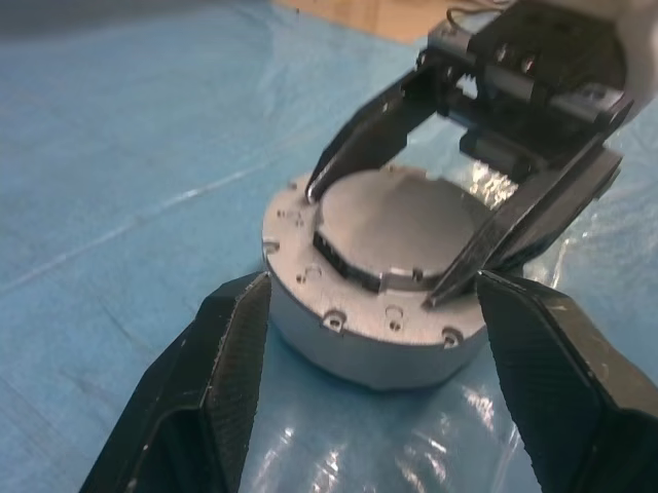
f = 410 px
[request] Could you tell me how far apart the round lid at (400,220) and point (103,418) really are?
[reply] About 119 millimetres.
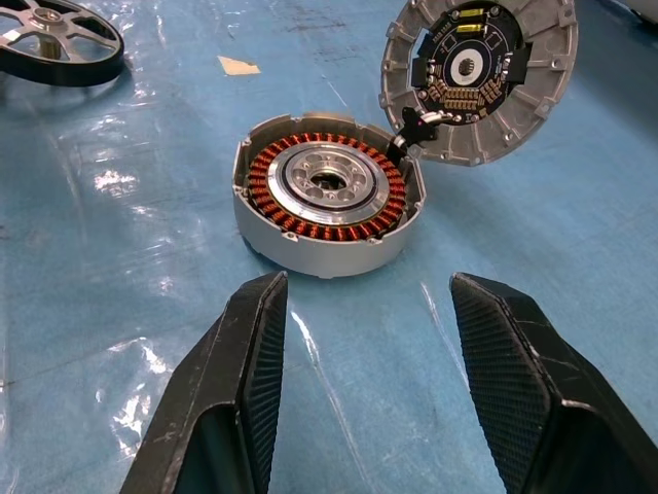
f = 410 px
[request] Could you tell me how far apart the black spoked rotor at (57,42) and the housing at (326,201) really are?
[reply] About 196 millimetres.
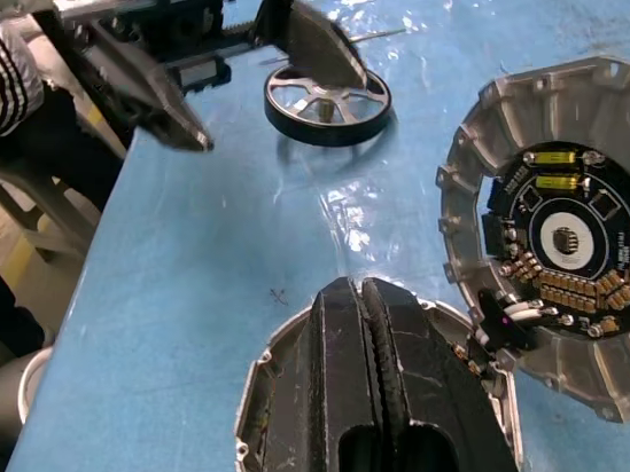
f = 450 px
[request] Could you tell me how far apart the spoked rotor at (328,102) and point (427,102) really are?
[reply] About 71 millimetres.
